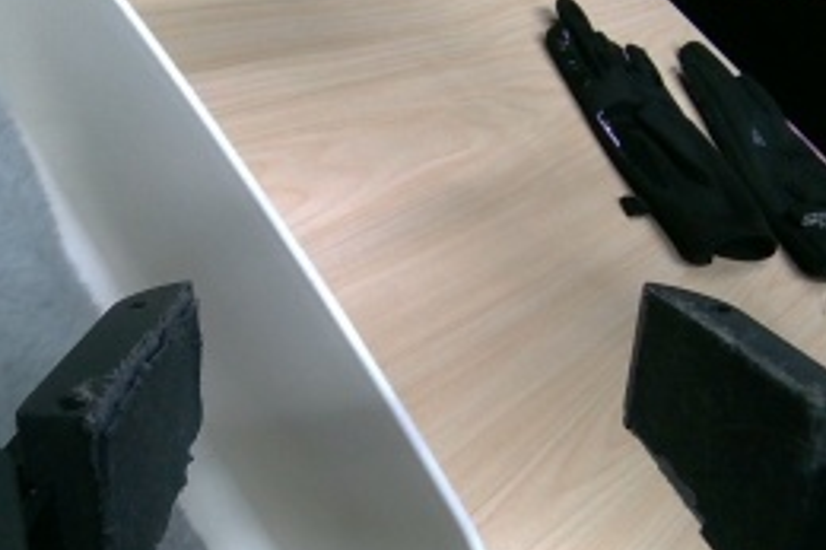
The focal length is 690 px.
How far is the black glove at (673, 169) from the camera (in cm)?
45.8
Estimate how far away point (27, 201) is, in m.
0.194
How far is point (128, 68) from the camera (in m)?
0.201
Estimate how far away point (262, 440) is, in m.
0.205
